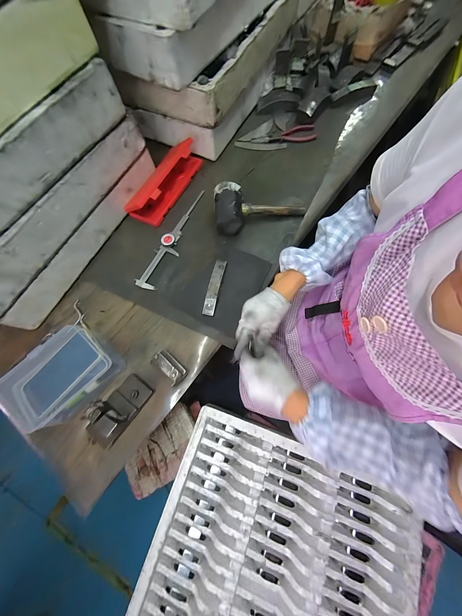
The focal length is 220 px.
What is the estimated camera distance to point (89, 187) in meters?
0.482

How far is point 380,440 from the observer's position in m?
0.310

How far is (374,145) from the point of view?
2.226 feet

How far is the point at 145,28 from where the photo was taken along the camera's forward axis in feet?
1.414

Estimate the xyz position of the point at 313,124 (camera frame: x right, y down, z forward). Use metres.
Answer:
(0.263, -0.586, 0.690)

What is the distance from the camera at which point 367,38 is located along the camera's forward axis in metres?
0.749

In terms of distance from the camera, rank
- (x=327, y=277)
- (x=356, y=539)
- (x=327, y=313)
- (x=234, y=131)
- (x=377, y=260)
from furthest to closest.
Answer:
(x=234, y=131), (x=356, y=539), (x=327, y=313), (x=327, y=277), (x=377, y=260)

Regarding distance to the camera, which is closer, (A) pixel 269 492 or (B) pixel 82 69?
(B) pixel 82 69

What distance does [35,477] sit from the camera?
120.8 cm

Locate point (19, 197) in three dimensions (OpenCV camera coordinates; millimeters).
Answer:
(-379, -198, 387)

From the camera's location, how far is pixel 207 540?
0.513m

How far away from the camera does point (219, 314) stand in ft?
1.684

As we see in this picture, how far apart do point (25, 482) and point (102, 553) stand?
1.860 feet

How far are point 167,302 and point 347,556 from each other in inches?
27.92

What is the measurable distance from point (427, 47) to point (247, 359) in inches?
52.96

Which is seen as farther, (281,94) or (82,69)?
(281,94)

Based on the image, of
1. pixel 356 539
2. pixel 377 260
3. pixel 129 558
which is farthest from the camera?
pixel 129 558

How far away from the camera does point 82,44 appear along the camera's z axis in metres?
0.374

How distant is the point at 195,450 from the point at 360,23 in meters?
1.444

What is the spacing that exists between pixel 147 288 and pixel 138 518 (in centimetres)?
138.4

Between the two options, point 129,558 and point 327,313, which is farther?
point 129,558

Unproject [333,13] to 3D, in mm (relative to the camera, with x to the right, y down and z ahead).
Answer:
(342, -983, 723)

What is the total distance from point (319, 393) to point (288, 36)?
42.93 inches
